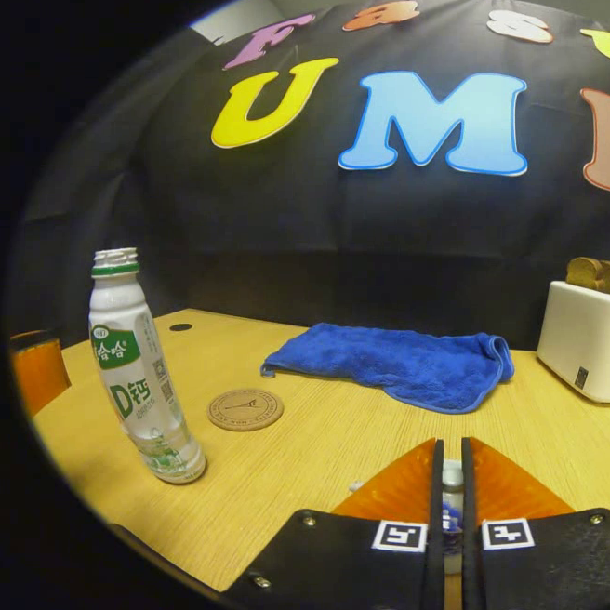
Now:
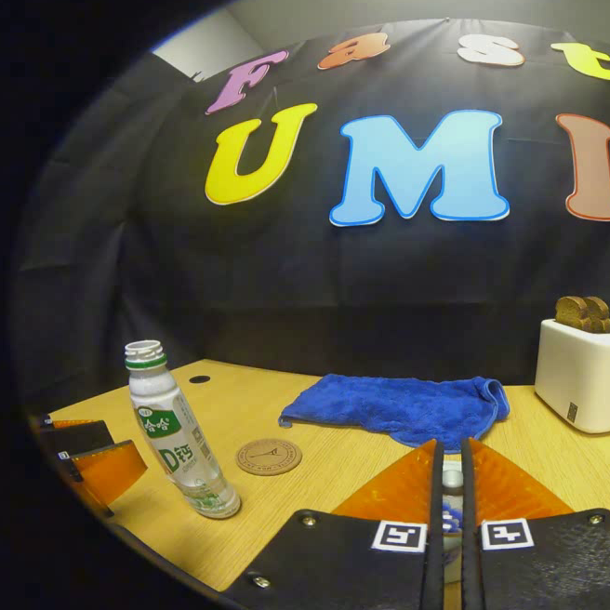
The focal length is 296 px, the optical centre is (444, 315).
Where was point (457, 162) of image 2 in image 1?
[478, 118]
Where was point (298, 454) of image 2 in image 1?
[279, 407]
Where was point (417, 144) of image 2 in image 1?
[438, 99]
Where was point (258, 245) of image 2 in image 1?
[259, 188]
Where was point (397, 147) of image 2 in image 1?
[417, 99]
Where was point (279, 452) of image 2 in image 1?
[257, 404]
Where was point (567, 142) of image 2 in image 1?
[590, 115]
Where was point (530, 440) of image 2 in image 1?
[537, 405]
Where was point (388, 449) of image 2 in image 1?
[381, 405]
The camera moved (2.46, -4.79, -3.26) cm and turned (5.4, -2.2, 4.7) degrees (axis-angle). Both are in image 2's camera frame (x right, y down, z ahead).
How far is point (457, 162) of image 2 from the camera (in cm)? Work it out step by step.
Match in image 1: (478, 118)
Lens distortion: too large to triangulate
Estimated depth ~ 54.5 cm
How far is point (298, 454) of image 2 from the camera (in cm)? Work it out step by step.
Match in image 1: (279, 407)
Lens distortion: too large to triangulate
Estimated depth ~ 31.8 cm
